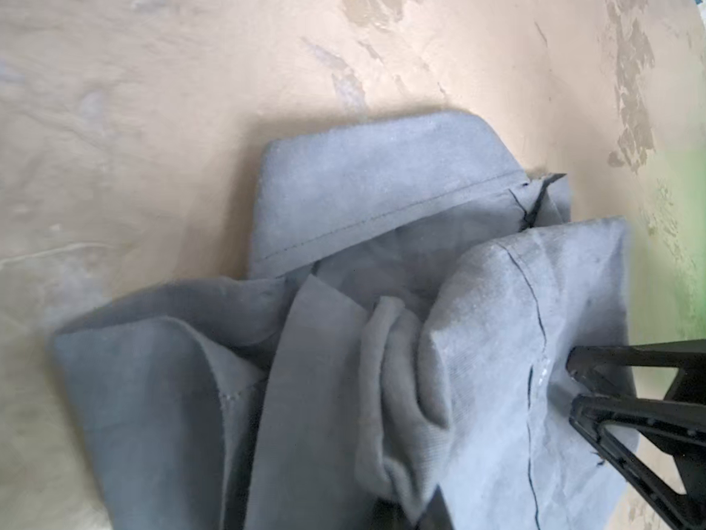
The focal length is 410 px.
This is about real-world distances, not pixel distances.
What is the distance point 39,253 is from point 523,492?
8.19 inches

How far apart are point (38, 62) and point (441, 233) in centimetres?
15.4

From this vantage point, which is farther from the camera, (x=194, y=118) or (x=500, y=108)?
(x=500, y=108)

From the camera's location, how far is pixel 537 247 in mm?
187

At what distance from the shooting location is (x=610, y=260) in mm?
224

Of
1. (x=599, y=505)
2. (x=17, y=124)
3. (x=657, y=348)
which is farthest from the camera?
(x=599, y=505)

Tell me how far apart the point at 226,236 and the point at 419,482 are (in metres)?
0.101

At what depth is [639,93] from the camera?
14.38 inches

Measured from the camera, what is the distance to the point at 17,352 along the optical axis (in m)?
0.119

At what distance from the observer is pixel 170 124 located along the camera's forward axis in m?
0.140

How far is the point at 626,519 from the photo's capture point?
320 mm

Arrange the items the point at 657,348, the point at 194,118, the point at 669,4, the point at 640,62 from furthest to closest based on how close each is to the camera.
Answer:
the point at 669,4 → the point at 640,62 → the point at 657,348 → the point at 194,118

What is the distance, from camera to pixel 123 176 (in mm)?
133

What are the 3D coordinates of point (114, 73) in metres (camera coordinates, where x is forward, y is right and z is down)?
(0.133, -0.069, -0.053)

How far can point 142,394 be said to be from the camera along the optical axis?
129 millimetres

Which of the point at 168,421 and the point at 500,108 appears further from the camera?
the point at 500,108

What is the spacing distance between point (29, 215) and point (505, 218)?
209mm

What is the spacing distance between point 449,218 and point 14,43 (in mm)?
165

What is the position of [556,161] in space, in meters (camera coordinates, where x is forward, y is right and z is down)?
(0.272, 0.144, -0.069)

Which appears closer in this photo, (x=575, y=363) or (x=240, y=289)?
(x=240, y=289)

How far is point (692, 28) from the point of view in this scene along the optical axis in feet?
1.568

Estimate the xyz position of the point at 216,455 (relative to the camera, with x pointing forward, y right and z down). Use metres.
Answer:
(0.132, -0.041, 0.055)

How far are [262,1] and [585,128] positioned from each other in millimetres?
257
